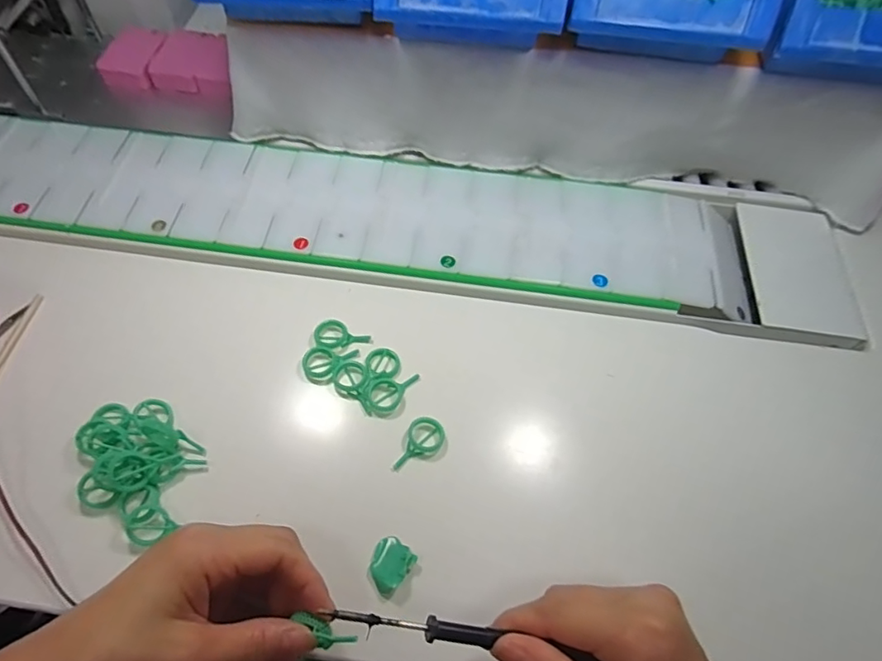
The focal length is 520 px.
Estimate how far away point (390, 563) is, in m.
0.294
